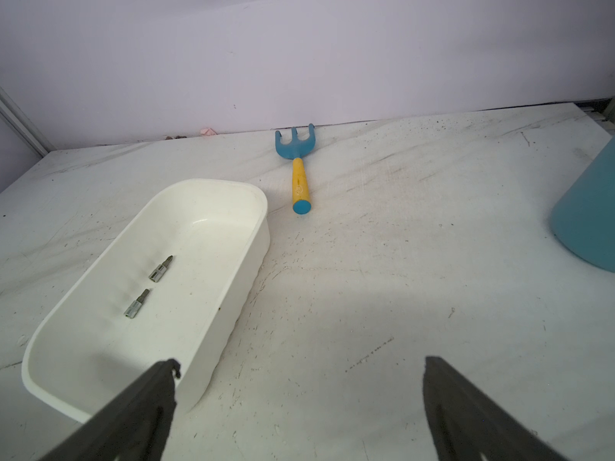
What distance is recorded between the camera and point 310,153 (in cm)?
45.8

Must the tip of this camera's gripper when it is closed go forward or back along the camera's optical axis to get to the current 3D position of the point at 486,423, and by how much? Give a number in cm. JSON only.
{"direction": "back", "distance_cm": 2.9}

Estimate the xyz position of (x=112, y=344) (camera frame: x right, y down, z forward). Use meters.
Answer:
(-0.214, 0.116, 0.274)

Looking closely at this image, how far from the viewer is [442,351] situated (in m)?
0.238

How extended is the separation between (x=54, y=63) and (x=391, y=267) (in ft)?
2.320

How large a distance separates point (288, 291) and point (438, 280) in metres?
0.161

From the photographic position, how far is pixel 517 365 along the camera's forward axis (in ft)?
0.738

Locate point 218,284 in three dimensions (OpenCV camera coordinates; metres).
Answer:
(-0.107, 0.060, 0.305)

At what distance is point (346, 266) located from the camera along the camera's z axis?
0.305 m

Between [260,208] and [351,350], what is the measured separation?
175mm

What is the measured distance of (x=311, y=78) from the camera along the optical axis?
451 millimetres

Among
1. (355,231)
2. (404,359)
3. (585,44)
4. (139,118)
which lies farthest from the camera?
(139,118)

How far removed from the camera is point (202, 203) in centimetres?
35.8

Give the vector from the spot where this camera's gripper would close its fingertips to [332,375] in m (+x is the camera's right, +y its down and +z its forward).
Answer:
(0.026, 0.072, 0.140)

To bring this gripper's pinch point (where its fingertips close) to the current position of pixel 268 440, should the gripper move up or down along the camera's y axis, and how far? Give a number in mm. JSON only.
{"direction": "down", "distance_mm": 109}

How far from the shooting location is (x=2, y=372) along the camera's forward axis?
0.274 m

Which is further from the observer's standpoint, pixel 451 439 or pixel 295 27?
pixel 295 27

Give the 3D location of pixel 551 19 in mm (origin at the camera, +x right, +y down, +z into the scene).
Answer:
(342, -277, 374)

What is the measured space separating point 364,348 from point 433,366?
0.166m

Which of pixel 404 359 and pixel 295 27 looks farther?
pixel 295 27

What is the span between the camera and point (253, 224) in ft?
1.149

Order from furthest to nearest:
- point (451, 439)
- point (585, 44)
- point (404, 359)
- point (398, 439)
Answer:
point (585, 44) > point (404, 359) > point (398, 439) > point (451, 439)

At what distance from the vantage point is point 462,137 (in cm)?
42.8

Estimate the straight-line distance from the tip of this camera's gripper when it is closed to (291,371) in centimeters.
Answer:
16.3

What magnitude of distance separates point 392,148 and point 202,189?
30.5 cm

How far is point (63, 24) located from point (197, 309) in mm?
540

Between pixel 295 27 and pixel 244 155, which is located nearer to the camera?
pixel 295 27
